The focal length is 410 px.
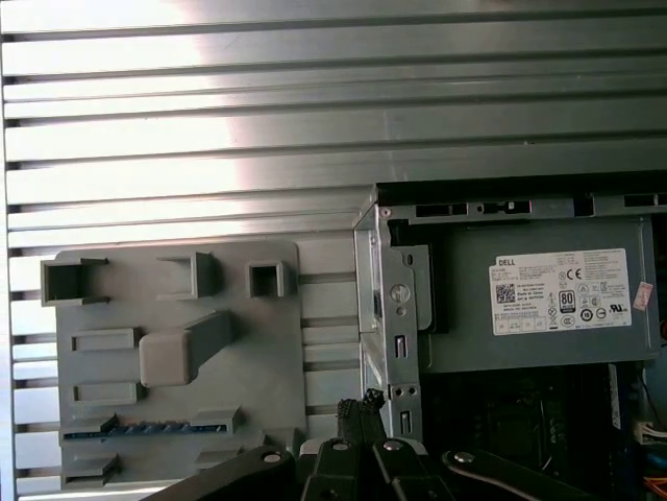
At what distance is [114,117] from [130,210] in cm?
8.9

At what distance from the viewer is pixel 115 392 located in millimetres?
356

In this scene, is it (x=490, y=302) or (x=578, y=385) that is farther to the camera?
(x=578, y=385)

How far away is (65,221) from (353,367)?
0.298 metres

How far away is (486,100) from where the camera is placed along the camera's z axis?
0.387 metres

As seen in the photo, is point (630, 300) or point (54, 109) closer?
point (630, 300)

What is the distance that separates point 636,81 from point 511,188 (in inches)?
11.66

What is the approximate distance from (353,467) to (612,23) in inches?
18.88

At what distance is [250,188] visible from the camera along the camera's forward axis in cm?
38.1

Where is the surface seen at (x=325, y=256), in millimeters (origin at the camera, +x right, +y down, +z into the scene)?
(-6, 0, 380)

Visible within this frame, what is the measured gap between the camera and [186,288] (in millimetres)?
369

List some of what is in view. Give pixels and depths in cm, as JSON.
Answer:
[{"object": "fixture", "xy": [262, 356], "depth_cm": 37.0}, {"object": "ram", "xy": [147, 428], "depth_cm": 35.4}]

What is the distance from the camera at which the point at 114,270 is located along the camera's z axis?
0.370 meters

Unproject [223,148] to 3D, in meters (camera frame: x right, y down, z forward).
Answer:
(-0.100, -0.099, 0.382)

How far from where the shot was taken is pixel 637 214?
8.64 inches

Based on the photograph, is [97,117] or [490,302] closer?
[490,302]

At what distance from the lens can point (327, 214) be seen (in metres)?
0.381

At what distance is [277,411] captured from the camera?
1.211 feet
